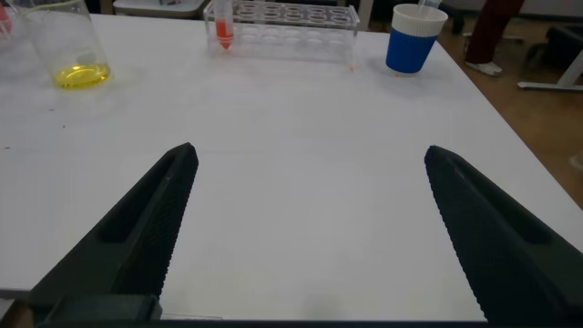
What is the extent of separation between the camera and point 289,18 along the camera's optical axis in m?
0.463

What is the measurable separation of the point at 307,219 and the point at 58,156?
10.74 inches

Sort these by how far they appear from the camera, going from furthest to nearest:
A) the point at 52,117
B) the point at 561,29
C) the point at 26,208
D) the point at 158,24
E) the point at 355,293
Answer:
the point at 561,29, the point at 158,24, the point at 52,117, the point at 26,208, the point at 355,293

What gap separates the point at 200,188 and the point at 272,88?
0.208 m

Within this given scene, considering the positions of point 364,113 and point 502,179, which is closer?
point 502,179

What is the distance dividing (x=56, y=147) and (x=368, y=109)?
0.381 m

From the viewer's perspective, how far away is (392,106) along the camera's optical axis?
418 mm

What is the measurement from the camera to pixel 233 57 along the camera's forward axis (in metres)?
0.504

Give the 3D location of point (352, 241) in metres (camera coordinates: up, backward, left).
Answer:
(-0.065, -0.258, -0.056)

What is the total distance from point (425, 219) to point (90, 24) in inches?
18.55

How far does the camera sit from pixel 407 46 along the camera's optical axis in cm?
44.4

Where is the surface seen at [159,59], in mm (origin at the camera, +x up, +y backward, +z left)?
(177, -485, 213)

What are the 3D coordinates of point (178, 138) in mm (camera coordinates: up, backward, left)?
(34, -345, 130)

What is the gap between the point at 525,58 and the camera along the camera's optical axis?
2.410m

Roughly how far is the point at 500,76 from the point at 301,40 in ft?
7.515

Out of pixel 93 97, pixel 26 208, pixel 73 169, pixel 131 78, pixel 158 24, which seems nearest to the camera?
pixel 26 208

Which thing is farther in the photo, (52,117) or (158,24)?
(158,24)

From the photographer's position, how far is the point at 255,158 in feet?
1.074

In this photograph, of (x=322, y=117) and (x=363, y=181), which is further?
(x=322, y=117)

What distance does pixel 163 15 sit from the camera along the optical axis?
1.975 m

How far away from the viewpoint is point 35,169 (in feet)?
0.978

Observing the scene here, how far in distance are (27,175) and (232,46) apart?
0.344 meters

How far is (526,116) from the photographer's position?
1.772 m
